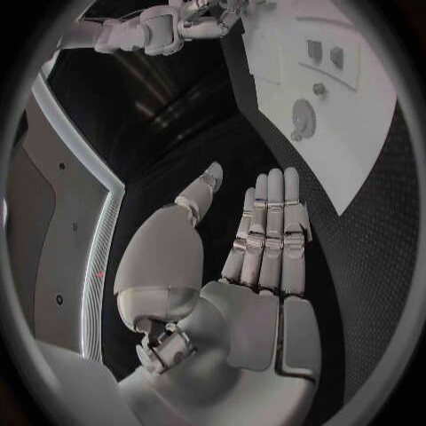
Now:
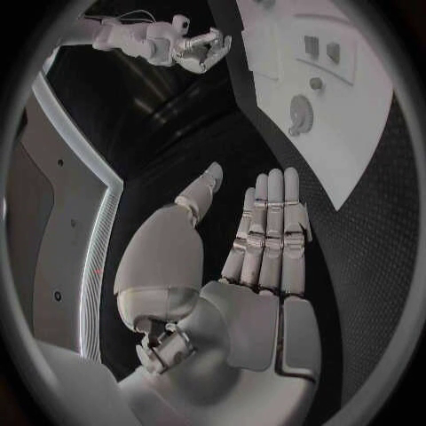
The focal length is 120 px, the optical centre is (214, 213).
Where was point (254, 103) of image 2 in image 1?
[255, 106]
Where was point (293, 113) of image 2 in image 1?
[295, 117]
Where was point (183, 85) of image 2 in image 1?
[183, 89]
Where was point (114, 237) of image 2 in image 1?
[116, 240]
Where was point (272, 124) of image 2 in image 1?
[274, 128]
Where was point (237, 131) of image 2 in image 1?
[238, 134]
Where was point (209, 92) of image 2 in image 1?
[209, 95]
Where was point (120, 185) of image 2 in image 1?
[121, 188]
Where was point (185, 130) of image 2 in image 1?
[186, 133]
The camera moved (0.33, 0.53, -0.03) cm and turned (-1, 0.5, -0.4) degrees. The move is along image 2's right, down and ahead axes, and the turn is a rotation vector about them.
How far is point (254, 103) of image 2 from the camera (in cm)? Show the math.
In image 1: (255, 106)
Lens distortion: too large to triangulate
Estimated depth ~ 38.8 cm
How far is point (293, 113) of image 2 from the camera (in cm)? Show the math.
In image 1: (295, 117)
Lens distortion: too large to triangulate
Estimated depth ~ 17.3 cm
